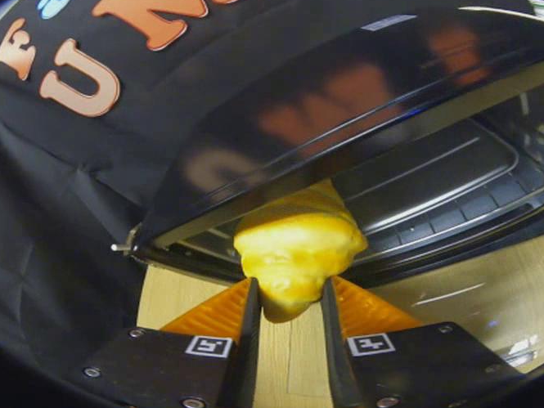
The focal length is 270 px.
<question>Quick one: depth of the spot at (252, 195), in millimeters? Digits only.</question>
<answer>141</answer>
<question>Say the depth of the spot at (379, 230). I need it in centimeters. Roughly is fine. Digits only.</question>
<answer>26</answer>
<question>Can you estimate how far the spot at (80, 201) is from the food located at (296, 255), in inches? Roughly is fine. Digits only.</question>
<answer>41</answer>
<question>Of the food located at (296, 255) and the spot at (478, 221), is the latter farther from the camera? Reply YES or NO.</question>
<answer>YES</answer>
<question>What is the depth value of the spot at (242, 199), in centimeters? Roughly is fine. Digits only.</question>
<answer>14</answer>
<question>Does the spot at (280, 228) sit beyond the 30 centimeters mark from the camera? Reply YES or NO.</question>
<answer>NO</answer>
